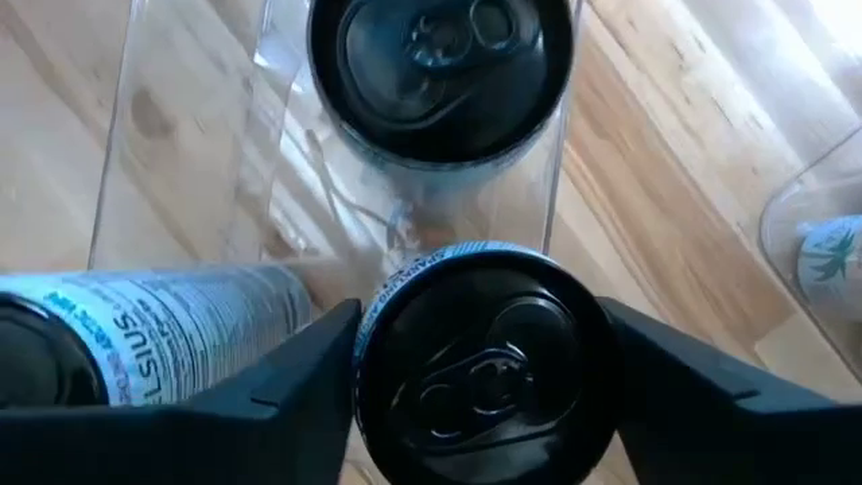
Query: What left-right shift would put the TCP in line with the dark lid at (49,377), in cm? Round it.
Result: Left 9 cm
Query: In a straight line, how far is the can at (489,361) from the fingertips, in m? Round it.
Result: About 0.02 m
